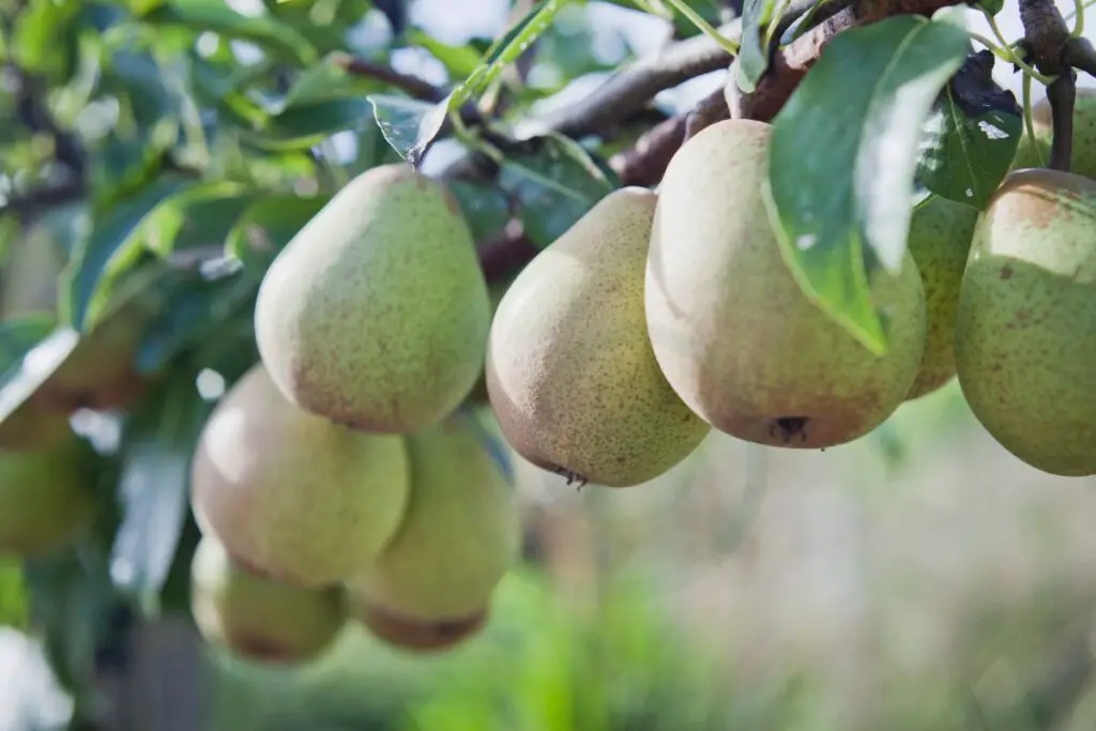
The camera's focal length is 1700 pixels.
What depth would a depth sensor at the camera report for the leaf at pixel [855, 161]?
=> ~40.1 centimeters.
What depth would a depth sensor at the camera report for the ripe pear at pixel [764, 310]?
=> ~42.7 centimeters.
What depth would a depth sensor at the camera report for the spot at [533, 295]?
=> ~47.4 centimeters.
